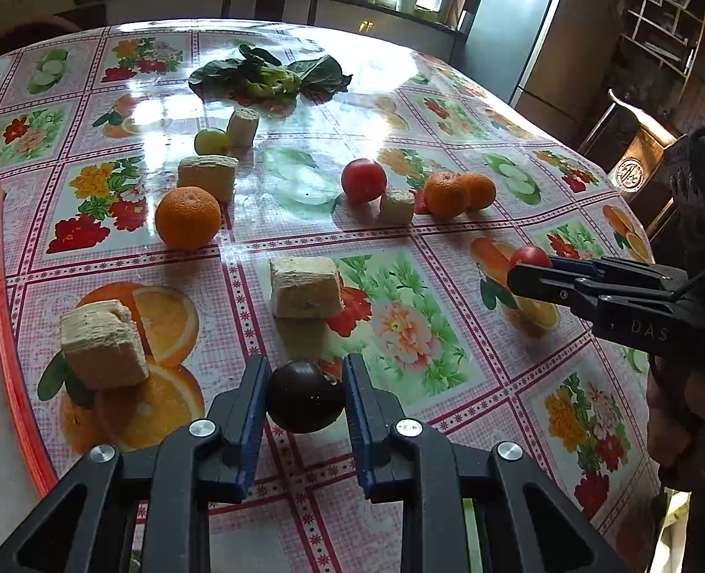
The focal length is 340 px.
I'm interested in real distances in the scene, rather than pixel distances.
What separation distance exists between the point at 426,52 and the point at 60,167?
6.053ft

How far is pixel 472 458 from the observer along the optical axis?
0.245 feet

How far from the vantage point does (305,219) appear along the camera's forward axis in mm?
204

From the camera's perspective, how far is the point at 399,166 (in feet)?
0.922

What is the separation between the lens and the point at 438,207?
236 mm

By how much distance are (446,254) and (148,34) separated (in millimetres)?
432

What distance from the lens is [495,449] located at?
0.236 ft

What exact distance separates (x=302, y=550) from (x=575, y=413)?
7.11 inches

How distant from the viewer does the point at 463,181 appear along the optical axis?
235 millimetres

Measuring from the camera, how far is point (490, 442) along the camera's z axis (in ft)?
0.482

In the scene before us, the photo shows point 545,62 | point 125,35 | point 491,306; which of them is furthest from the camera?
point 545,62

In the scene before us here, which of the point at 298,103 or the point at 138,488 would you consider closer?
the point at 138,488

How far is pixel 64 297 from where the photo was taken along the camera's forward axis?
0.403 feet

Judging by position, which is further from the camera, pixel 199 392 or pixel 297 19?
pixel 297 19

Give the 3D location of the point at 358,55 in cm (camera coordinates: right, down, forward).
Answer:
(2.1, -33.9, 41.7)

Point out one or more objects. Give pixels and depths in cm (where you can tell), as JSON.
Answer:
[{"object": "red-rimmed tray", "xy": [0, 268]}, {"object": "dark purple plum", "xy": [303, 395], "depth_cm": 10.4}, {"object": "small green fruit", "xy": [212, 140], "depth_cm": 20.2}]

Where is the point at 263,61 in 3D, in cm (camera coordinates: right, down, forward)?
(-8.8, -24.4, 29.8)

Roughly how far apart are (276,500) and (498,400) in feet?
0.402
